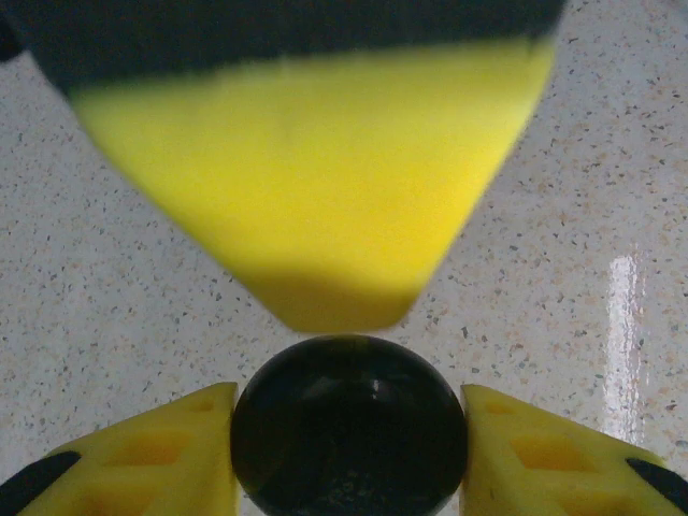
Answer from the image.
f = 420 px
<question>Point (452, 385) to point (32, 219), how far? (in cm) A rough figure will do. Just the number.</question>
<answer>28</answer>
<question>Distance to point (32, 219) exceeds distance to point (220, 440) by how much? (in cm) A rough figure will do. Just the number.</question>
<answer>20</answer>
<question>i need the depth for point (441, 410)
(in cm) A rough figure will do. Just the number.</question>
<answer>8</answer>
<question>closer one? point (269, 397) / point (452, 385)</question>
<answer>point (269, 397)</answer>
